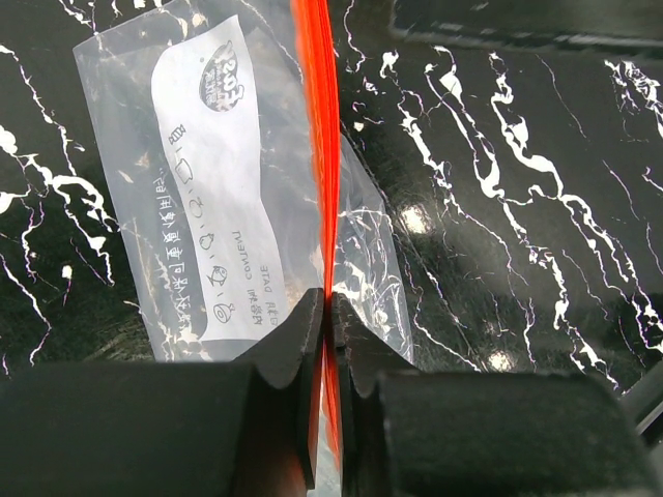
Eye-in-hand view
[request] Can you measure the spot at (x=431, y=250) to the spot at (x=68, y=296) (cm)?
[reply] 21.1 cm.
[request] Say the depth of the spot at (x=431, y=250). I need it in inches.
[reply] 10.4 in.
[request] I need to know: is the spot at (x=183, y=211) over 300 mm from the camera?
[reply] No.
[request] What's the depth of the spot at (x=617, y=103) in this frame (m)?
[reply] 0.321 m.
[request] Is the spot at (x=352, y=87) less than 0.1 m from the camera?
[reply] No.
